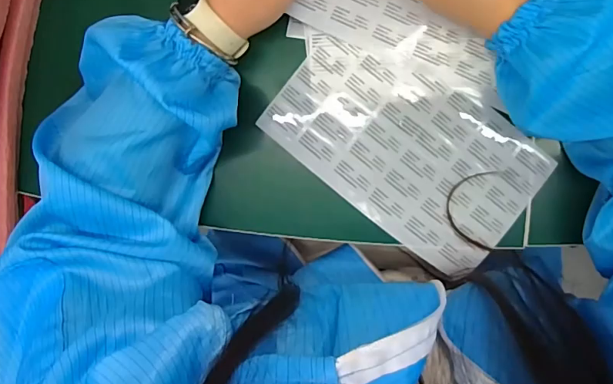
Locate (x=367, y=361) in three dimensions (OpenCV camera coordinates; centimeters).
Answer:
(2.4, 7.4, 19.4)

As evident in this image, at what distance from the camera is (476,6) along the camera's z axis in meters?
0.25

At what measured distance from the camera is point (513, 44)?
25.9 cm

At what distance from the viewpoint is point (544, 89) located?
0.25 metres

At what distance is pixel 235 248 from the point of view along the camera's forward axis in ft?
1.77

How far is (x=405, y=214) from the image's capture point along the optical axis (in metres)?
0.34

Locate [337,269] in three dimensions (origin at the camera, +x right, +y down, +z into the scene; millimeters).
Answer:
(24, 64, 389)

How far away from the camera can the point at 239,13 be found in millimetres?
294

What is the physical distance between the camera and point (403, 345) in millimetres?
205

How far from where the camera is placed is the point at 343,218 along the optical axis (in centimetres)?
35.0

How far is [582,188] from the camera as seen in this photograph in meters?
0.32
